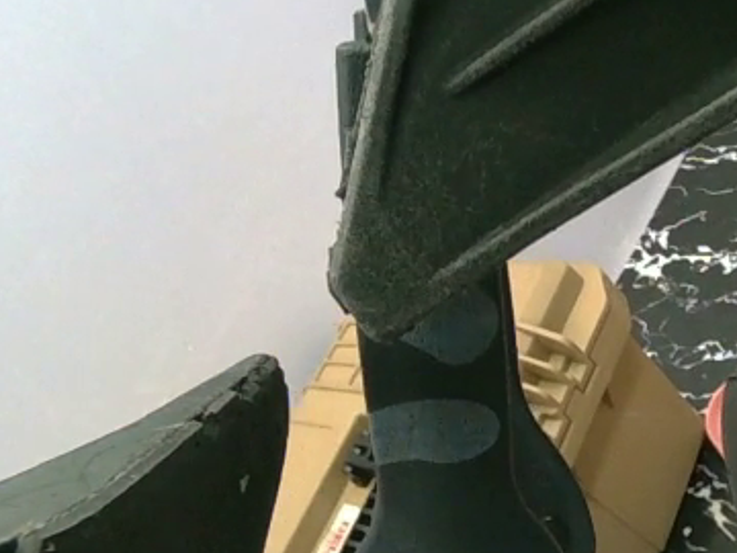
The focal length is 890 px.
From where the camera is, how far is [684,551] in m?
0.598

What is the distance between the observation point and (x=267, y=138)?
0.699 m

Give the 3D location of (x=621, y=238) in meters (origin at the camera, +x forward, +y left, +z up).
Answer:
(0.839, -0.247, 0.037)

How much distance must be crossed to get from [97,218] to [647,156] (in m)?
0.580

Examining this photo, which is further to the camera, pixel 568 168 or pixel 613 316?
pixel 613 316

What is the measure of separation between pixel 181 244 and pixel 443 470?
546mm

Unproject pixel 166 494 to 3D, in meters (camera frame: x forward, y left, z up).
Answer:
(0.104, 0.022, -0.024)

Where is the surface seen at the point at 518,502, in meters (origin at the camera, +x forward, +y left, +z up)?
(0.146, -0.025, -0.038)

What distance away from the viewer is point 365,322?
13.2 centimetres

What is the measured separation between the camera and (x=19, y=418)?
632 millimetres

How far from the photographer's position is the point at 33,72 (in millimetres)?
631

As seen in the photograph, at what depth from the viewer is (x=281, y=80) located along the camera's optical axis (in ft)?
2.303

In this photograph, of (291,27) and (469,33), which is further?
(291,27)

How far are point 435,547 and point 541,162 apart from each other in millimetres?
66

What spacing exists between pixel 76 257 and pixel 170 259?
62 millimetres

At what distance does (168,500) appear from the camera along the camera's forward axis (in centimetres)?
10.4

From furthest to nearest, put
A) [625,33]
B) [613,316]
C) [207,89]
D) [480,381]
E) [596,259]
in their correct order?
1. [596,259]
2. [207,89]
3. [613,316]
4. [480,381]
5. [625,33]

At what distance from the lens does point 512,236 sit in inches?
4.88

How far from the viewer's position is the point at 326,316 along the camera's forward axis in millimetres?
723

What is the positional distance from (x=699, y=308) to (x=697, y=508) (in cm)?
18.6

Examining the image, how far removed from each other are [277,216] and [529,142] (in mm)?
590

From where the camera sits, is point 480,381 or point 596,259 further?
point 596,259

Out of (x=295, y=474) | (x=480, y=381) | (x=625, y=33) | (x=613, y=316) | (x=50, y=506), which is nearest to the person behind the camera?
(x=50, y=506)
